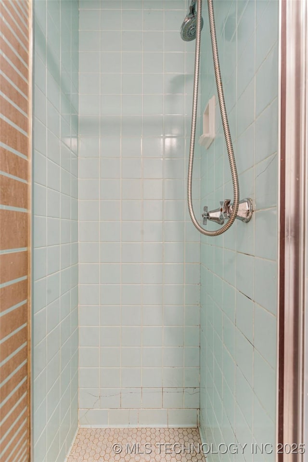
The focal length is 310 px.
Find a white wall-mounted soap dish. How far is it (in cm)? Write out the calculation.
Location: (208, 123)
Opposite edges: (206, 148), (214, 95)
Size in the image = sqrt((214 - 206)**2 + (148 - 95)**2) = 54 px
Physical size ~ 22.0 cm
Depth = focal length * physical size / size in the image = 310 * 22.0 / 54 = 126.3 cm
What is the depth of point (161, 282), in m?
1.554
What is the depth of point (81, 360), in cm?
154.4
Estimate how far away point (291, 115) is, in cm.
65.9
